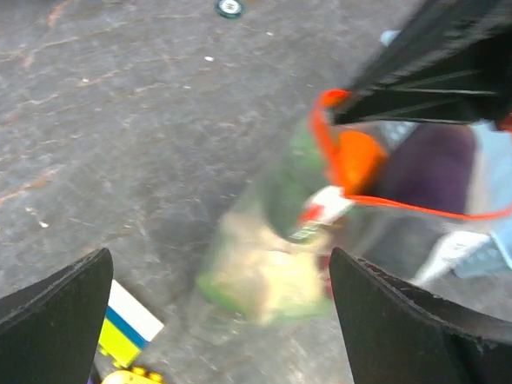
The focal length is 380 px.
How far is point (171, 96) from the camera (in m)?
0.46
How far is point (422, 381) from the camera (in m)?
0.08
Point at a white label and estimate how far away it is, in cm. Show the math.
Pixel: (456, 245)
Opposite edges: (414, 275), (473, 233)
Apparent size = √((473 − 414)² + (275 − 233)²) = 72 px
Real size ≈ 4.3 cm
Depth = focal length × real size / apparent size = 380 × 4.3 / 72 = 22.7 cm
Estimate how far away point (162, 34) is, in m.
0.49
